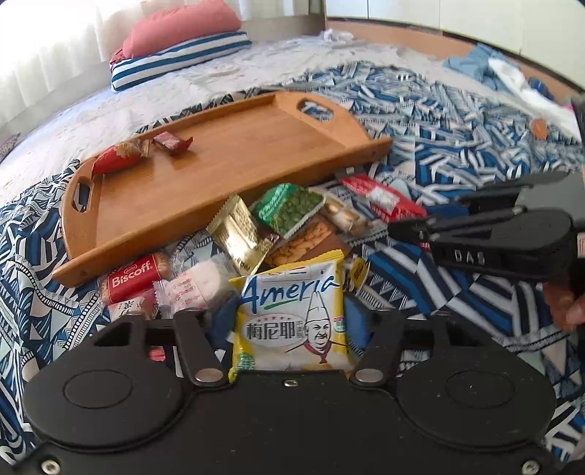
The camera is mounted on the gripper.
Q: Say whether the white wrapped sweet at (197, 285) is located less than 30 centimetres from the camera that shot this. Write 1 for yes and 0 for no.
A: 1
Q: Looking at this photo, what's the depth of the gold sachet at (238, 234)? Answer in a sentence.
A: From where the picture was taken, the gold sachet at (238, 234) is about 20.7 centimetres away.
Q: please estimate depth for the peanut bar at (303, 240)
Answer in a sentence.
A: The peanut bar at (303, 240) has a depth from the camera of 20.0 centimetres.
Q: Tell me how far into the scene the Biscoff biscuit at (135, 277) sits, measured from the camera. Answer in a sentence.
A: The Biscoff biscuit at (135, 277) appears at a camera distance of 18.8 centimetres.
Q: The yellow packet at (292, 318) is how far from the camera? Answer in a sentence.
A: The distance from the camera to the yellow packet at (292, 318) comes out to 14.2 centimetres.
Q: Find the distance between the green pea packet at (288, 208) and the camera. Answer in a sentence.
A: The green pea packet at (288, 208) has a depth from the camera of 20.7 centimetres.
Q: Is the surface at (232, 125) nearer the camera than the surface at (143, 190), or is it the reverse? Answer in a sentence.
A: The surface at (232, 125) and the surface at (143, 190) differ in depth, and the closer of them is the surface at (143, 190).
